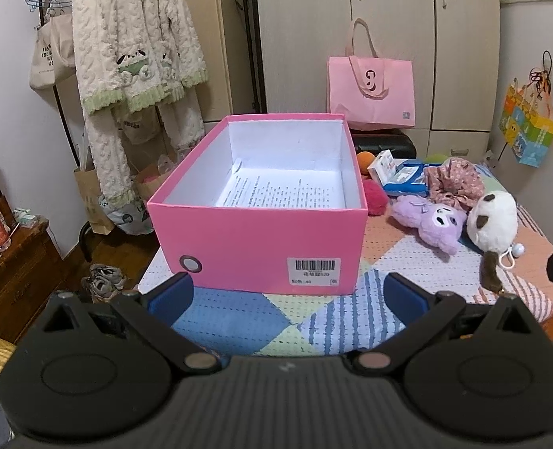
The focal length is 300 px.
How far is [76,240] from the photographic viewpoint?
4.348 ft

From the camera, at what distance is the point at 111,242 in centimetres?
150.1

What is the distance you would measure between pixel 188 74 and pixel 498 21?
1380 millimetres

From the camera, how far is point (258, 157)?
53.6 centimetres

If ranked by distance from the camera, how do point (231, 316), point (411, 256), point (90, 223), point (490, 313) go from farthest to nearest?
point (90, 223), point (411, 256), point (231, 316), point (490, 313)

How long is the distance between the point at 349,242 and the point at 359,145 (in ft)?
2.717

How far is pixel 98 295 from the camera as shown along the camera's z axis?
113.5 centimetres

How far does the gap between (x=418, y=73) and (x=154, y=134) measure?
123.0 cm

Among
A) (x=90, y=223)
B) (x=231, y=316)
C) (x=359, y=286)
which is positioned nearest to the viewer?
(x=231, y=316)

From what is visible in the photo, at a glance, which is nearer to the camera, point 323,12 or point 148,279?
point 148,279

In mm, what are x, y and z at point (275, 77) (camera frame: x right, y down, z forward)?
(-6, -574, 1058)

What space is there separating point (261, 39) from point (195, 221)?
98.8cm

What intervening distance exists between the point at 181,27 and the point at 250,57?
1.443 ft

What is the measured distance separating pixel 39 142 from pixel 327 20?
1.377 metres

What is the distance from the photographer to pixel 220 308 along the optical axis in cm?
29.8

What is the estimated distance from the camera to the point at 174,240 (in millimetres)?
292

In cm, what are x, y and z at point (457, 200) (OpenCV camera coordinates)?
(26.6, -3.2, 37.7)

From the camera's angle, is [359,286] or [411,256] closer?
[359,286]

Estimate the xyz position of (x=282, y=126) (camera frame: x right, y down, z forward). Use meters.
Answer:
(0.010, -0.170, 0.494)

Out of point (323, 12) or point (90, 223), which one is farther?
point (90, 223)

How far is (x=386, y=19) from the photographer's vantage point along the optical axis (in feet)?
2.886

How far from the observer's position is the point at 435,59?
0.953 meters

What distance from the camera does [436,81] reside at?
1.007 m
